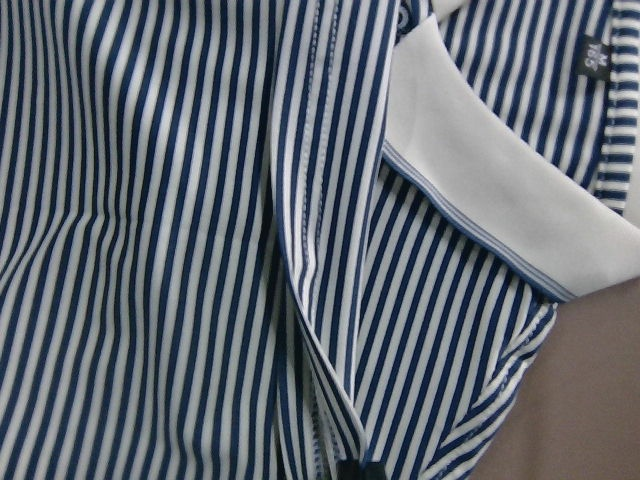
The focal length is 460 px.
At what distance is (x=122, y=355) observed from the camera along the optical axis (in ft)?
0.553

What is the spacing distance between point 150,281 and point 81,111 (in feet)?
0.223

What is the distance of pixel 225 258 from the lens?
0.167 meters

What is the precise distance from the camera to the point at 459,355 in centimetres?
17.2

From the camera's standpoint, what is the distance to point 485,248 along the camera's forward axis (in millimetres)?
171

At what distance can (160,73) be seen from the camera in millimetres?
167

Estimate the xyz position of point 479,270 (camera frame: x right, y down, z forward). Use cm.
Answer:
(5.9, 1.2, 17.3)

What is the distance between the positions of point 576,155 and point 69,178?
7.46 inches

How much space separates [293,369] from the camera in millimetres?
164

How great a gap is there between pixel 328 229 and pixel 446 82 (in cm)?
7.1

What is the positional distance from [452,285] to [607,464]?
0.294 ft

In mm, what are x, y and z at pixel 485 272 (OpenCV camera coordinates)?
(61, 13, 173)

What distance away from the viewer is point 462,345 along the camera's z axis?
172mm

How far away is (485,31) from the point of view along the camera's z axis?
176 mm

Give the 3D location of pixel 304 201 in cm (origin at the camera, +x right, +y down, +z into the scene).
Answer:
(-0.6, -1.3, 16.6)

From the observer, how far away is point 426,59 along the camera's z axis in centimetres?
17.3

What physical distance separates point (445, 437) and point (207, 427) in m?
0.086

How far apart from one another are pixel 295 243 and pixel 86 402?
95mm
